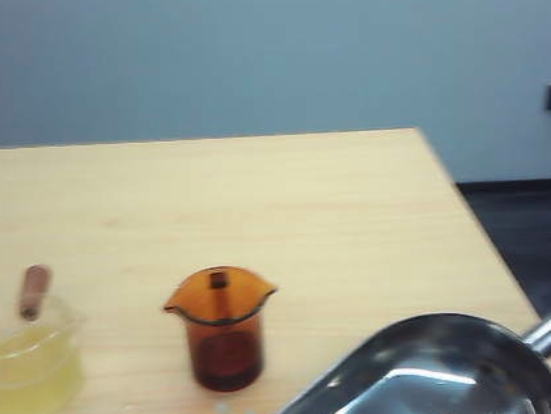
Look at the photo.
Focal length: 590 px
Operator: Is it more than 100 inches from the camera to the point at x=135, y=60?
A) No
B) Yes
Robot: A
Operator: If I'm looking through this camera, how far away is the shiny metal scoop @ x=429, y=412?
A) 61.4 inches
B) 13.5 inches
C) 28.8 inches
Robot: B
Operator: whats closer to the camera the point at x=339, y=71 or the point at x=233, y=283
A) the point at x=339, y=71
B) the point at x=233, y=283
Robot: B
